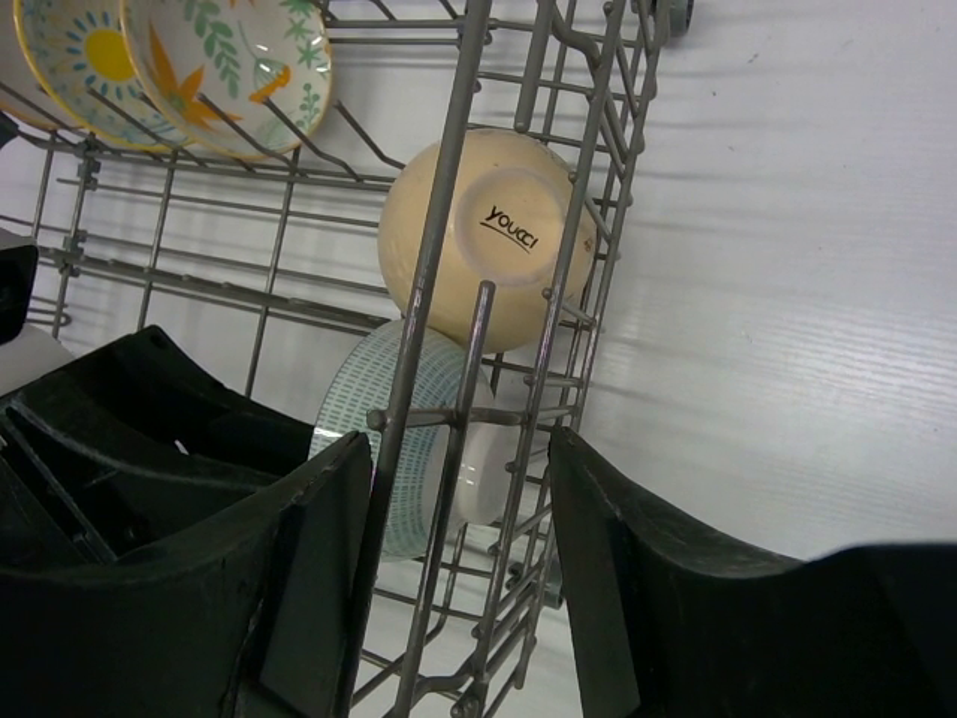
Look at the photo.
Camera view: the floral bowl at (228,53) left or right of the gripper?
Left.
Tell me the along-axis distance from the gripper's tips to the floral bowl at (228,53). Use mm.
Approximately 305 mm.
Work out how far the gripper fingertips are from the dish rack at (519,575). Use mm.
Approximately 203 mm.
